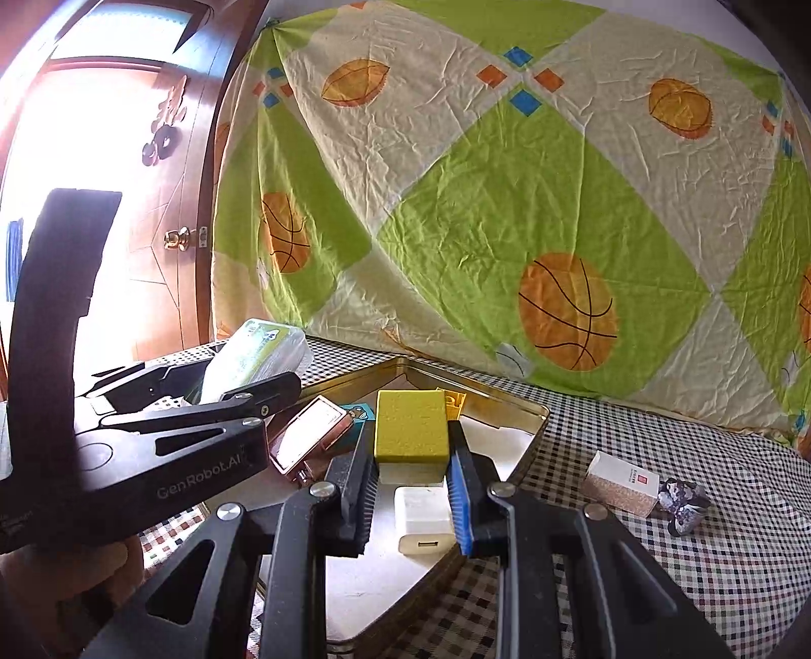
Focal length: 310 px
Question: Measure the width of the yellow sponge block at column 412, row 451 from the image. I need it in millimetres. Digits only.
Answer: 24

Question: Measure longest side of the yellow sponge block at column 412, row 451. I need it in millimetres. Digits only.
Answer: 34

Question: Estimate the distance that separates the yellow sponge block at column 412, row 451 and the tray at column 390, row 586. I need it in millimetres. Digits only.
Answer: 116

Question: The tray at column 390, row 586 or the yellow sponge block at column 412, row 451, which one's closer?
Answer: yellow sponge block

